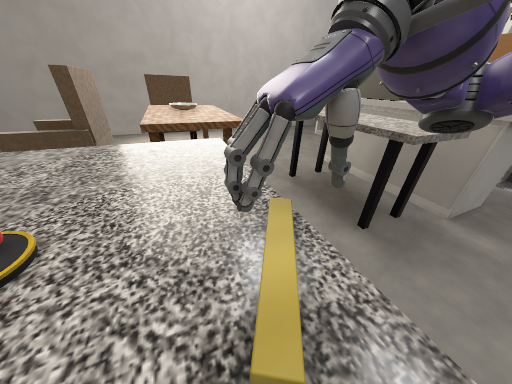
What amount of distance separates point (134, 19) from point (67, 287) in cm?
461.9

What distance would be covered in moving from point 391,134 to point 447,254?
3.079 ft

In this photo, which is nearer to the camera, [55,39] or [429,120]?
[429,120]

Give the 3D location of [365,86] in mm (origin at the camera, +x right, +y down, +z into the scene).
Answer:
(1234, -1189, 2131)

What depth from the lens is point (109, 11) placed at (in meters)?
3.03

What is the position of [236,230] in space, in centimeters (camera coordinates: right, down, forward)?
(-3.0, 5.9, 29.0)

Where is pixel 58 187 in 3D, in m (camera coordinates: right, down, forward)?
(-0.403, -0.009, 0.385)

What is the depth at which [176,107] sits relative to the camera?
175.0 cm

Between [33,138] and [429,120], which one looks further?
[33,138]

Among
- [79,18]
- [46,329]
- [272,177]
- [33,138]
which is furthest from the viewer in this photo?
[79,18]

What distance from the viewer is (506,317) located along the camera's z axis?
95.0 cm

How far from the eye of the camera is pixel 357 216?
5.440ft

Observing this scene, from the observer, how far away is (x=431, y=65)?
202 millimetres

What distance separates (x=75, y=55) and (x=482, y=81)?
4.82m

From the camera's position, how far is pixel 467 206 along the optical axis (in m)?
1.72

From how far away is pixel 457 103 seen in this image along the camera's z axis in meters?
0.29

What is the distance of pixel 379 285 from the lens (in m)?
1.08

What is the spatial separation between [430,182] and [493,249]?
2.046 ft

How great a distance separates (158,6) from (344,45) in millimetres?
4673

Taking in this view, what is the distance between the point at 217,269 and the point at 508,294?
68.86 inches

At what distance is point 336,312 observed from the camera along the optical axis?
18.9 cm

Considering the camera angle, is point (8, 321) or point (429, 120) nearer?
point (8, 321)

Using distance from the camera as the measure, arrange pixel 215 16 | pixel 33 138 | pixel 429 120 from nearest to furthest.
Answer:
pixel 429 120, pixel 33 138, pixel 215 16
